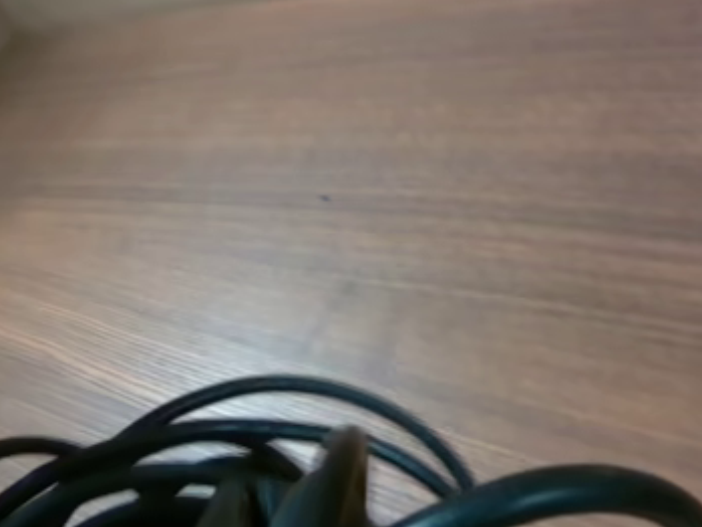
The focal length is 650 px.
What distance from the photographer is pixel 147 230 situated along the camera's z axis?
0.414m

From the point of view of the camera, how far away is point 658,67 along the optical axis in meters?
0.366

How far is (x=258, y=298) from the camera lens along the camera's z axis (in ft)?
1.128

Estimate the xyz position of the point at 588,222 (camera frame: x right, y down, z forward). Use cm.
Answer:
(10.6, -1.9, 31.4)

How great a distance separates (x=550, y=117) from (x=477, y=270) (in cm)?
10.8

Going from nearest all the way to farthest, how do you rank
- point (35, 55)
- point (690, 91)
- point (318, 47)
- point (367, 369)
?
point (367, 369), point (690, 91), point (318, 47), point (35, 55)

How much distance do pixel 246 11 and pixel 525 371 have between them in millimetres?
442

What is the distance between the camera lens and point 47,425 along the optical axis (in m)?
0.330

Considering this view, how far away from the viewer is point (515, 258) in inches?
12.29

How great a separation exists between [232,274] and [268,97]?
0.168m

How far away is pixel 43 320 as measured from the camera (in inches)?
15.28

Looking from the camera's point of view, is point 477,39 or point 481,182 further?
point 477,39

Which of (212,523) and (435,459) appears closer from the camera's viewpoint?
(212,523)

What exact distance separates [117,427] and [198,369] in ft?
0.164

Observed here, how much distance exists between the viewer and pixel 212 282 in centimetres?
36.3

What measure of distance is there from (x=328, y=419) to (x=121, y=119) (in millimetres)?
357

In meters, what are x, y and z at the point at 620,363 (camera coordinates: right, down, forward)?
(0.102, 0.038, 0.265)

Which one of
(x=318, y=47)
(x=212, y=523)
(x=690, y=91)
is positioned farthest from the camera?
(x=318, y=47)

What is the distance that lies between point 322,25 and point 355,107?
0.125 meters

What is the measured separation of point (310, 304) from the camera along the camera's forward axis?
33.1 centimetres

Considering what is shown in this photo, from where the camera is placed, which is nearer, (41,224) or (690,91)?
(690,91)

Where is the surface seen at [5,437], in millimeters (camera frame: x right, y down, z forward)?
(-188, 95, 331)

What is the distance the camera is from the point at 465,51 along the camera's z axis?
43.0 cm
